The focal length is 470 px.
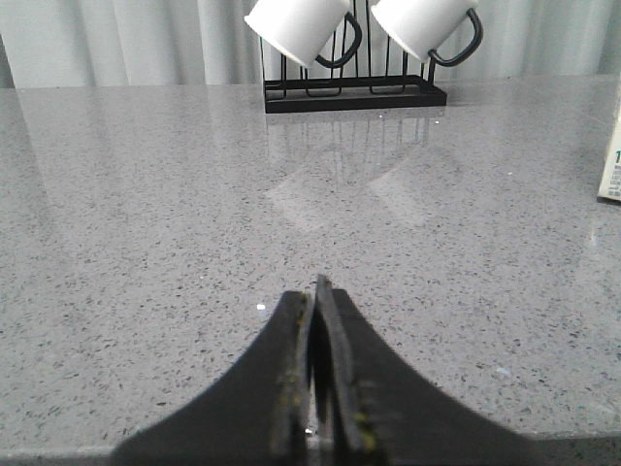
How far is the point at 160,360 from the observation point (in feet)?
0.68

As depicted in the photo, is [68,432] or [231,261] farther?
[231,261]

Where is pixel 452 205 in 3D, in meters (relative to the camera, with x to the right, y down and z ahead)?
(0.101, -0.004, 0.341)

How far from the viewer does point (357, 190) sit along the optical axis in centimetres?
36.8

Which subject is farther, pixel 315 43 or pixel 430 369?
pixel 315 43

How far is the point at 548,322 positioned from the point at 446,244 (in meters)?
0.08

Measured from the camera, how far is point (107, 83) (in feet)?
2.46

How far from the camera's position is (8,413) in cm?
18.5

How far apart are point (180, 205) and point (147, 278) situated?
0.10m

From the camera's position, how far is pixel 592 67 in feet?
2.49

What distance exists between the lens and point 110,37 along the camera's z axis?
2.343 feet

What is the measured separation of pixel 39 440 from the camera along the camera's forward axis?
0.570 ft

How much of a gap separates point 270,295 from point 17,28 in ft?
2.23

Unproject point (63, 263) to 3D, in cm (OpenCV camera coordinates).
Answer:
(-14.6, 3.1, 28.2)

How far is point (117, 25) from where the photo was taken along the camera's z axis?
703mm

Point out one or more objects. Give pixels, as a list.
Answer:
- black mug rack (354, 95)

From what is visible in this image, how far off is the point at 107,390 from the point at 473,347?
0.510 feet

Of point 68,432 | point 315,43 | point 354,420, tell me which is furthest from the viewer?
point 315,43
